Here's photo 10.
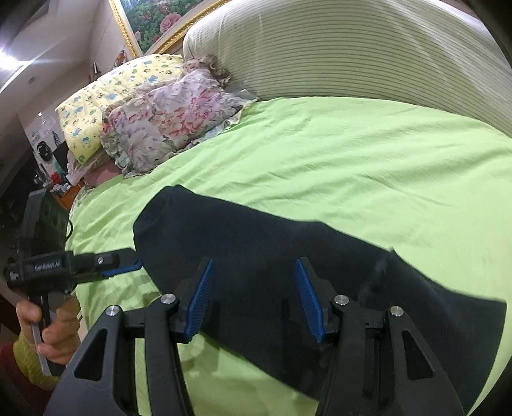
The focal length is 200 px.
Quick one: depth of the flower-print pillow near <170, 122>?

Around 48.9 centimetres.

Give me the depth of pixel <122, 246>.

That's 31.1 centimetres.

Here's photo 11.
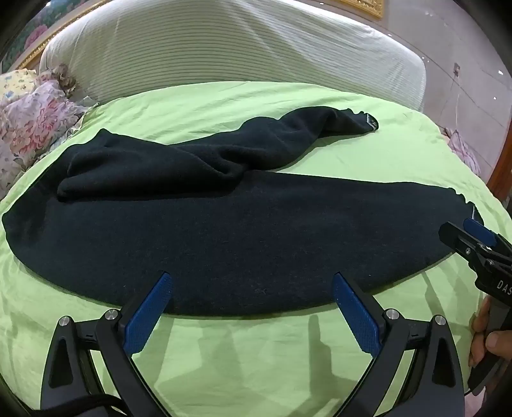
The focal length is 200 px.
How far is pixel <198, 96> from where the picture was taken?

37.4 centimetres.

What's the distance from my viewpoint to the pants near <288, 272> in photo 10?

The camera is 17.1 centimetres from the pants near <288, 272> in photo 10.

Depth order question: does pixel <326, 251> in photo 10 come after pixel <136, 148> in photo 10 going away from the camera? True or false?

False

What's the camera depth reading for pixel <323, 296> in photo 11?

Looks like 13.1 centimetres.

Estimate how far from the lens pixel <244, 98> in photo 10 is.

Depth: 52.8 centimetres.

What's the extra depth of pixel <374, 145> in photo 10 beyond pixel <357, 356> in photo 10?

Pixel <374, 145> in photo 10 is farther by 22.0 centimetres.

